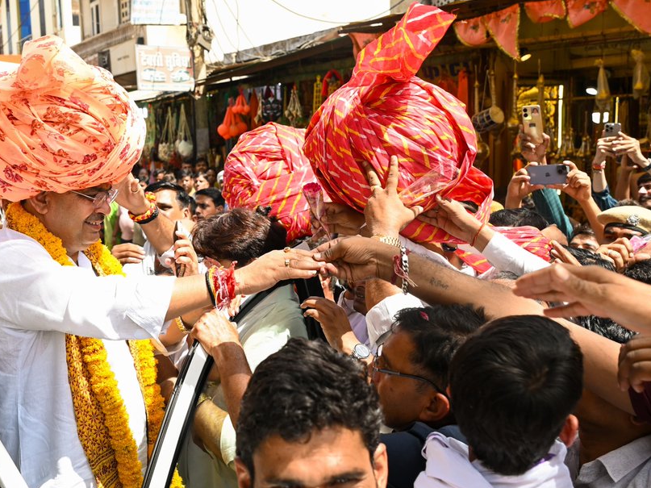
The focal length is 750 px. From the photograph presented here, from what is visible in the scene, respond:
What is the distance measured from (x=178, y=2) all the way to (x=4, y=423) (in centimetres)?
1584

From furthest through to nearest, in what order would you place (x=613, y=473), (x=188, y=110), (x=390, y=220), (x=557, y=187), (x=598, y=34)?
(x=188, y=110) > (x=598, y=34) > (x=557, y=187) > (x=390, y=220) > (x=613, y=473)

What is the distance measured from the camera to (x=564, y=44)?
915cm

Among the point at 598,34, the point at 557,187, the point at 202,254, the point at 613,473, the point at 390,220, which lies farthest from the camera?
the point at 598,34

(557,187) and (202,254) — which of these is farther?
(557,187)

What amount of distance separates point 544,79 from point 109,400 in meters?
8.28

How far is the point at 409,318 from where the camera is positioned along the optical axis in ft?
7.03

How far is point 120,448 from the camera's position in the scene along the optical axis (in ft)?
7.51

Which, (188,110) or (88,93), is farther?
(188,110)

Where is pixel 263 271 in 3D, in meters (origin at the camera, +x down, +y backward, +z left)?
(0.08, -2.16, 0.18)

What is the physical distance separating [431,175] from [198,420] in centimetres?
110

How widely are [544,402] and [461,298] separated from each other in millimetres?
657

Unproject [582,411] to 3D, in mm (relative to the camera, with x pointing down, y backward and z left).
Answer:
(446, -2037, -680)

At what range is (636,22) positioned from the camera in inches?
250

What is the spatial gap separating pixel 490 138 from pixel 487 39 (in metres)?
2.13

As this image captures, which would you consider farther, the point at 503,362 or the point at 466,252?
the point at 466,252

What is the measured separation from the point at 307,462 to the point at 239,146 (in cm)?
235

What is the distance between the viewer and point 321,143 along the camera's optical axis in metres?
2.68

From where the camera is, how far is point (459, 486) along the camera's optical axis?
5.49 feet

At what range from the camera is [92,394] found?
226 cm

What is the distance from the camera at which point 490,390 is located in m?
1.66

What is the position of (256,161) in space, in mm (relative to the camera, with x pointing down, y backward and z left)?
(-383, -3498, 323)

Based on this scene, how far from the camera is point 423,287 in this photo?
2.33 metres
